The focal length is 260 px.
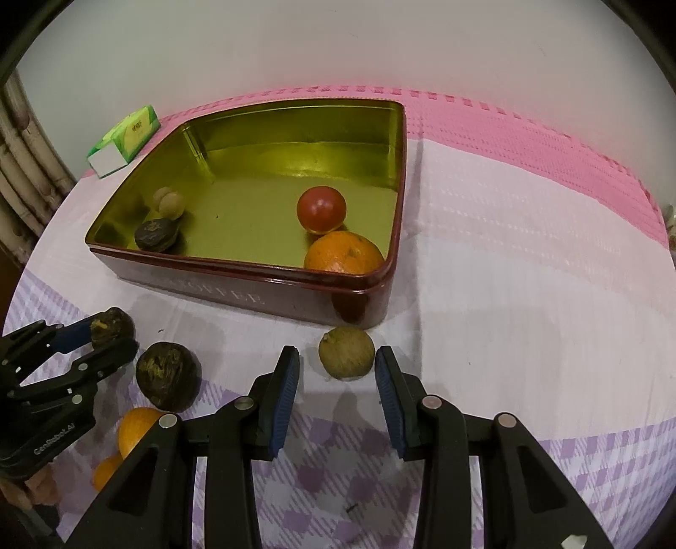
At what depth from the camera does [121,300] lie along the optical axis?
162 mm

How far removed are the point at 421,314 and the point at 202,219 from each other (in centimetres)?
18.2

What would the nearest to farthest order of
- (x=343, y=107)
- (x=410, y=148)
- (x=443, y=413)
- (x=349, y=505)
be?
(x=443, y=413) → (x=349, y=505) → (x=343, y=107) → (x=410, y=148)

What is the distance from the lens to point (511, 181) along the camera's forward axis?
0.614ft

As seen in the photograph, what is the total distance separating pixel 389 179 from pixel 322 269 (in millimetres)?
120

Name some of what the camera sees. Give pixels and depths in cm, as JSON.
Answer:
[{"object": "longan", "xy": [347, 353], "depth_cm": 11.0}]

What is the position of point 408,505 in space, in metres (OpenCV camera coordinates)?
(0.035, 0.105, 0.089)

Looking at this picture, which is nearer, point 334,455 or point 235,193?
point 334,455

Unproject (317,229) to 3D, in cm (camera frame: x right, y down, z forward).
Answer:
(-1.2, -3.5, 15.4)

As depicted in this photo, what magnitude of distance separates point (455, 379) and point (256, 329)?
11.2 cm

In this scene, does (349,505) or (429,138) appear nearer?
(349,505)

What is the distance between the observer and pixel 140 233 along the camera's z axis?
0.157m

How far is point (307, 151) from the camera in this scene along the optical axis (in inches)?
8.72

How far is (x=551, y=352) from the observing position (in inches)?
4.57

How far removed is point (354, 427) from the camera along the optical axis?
11.3 cm

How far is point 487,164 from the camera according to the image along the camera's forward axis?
0.656 ft

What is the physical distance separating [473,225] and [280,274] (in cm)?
14.0

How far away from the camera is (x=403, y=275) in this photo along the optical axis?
0.488 feet
